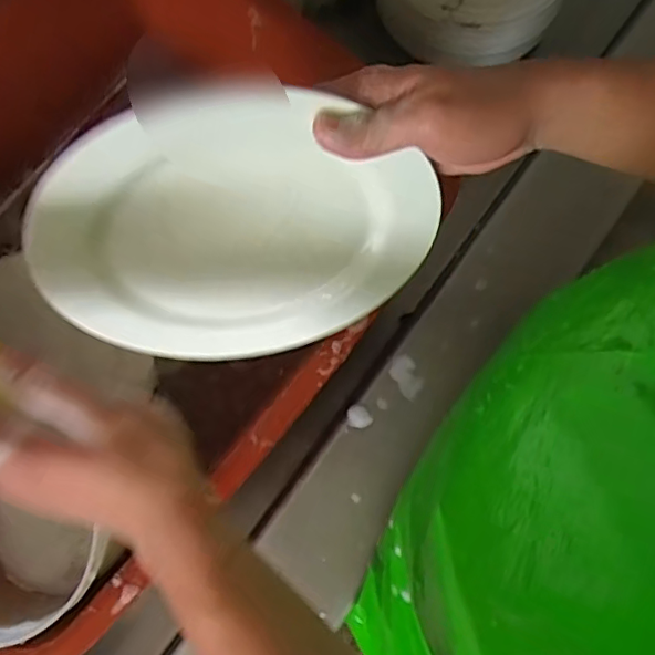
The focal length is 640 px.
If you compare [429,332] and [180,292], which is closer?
[180,292]

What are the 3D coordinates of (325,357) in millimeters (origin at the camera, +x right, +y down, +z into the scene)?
(-1, 24, 510)

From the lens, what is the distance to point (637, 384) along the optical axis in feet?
0.77

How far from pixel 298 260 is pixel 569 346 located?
19.3cm

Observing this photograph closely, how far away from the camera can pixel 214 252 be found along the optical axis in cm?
40.5

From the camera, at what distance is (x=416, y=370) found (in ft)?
1.94

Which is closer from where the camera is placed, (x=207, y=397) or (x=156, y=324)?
(x=156, y=324)

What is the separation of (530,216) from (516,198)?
22 mm

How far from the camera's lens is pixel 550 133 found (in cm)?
33.8

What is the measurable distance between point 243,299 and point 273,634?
218mm

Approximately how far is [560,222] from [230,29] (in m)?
0.36

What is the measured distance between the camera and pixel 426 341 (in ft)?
1.96

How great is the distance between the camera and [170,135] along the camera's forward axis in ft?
1.01

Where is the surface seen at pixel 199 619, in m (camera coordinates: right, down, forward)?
(-0.062, 0.141, 0.310)

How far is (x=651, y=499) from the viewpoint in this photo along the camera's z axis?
20.1 centimetres

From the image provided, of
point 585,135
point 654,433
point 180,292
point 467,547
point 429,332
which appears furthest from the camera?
point 429,332

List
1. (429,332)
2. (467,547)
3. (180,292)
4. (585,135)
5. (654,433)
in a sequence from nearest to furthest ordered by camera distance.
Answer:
(654,433)
(467,547)
(585,135)
(180,292)
(429,332)

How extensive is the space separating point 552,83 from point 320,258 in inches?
7.00

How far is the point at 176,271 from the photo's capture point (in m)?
0.41

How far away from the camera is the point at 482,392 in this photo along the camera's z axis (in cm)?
38.0

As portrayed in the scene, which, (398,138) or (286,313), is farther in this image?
(286,313)

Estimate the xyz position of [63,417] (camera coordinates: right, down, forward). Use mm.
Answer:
(-118, 40, 288)

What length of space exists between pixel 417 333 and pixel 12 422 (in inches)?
15.29
